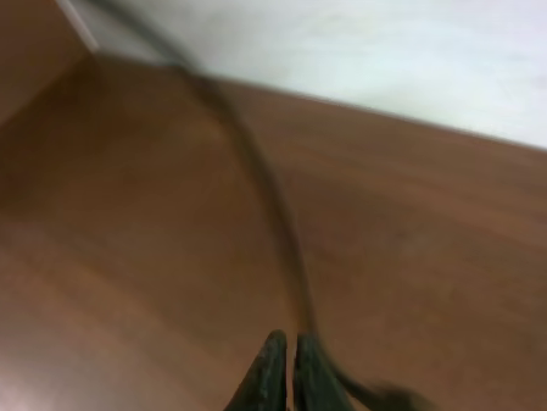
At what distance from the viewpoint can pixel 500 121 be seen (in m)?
0.511

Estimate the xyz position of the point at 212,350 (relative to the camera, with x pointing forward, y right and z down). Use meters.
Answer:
(0.456, -0.069, 0.166)

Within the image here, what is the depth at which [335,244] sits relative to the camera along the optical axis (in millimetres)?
500

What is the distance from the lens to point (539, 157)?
0.500 meters

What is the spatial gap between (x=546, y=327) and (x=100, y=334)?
0.508m

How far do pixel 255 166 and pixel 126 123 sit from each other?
0.318 m

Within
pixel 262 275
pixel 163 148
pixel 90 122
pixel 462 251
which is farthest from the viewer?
pixel 90 122

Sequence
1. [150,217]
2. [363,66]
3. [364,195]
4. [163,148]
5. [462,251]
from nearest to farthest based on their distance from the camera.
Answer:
1. [462,251]
2. [364,195]
3. [363,66]
4. [150,217]
5. [163,148]

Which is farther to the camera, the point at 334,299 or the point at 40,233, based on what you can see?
the point at 40,233

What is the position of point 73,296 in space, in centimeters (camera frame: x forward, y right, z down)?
(55.4, -27.3, 12.6)

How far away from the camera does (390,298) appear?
0.440 m

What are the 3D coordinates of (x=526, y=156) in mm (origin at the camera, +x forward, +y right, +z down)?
(506, 337, -65)

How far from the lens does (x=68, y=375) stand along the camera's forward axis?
1.586 feet

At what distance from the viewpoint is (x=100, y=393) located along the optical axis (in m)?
0.460

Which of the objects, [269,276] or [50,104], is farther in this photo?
[50,104]

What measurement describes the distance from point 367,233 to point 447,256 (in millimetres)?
99

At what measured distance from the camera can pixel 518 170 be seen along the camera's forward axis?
1.630ft

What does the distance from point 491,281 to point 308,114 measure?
1.267 ft

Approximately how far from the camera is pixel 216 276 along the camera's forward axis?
1.693 feet

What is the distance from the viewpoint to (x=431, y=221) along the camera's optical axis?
1.591ft

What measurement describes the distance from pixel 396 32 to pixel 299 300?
1.183 ft

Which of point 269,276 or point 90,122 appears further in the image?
point 90,122

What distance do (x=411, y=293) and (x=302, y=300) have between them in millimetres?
124
